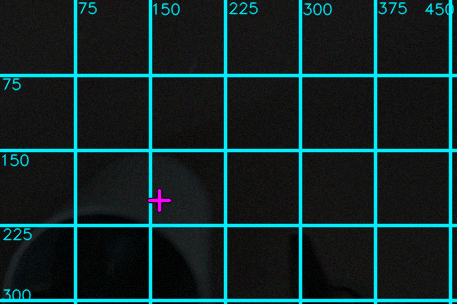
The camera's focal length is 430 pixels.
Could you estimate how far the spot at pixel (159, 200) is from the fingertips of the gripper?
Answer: 1.4 in
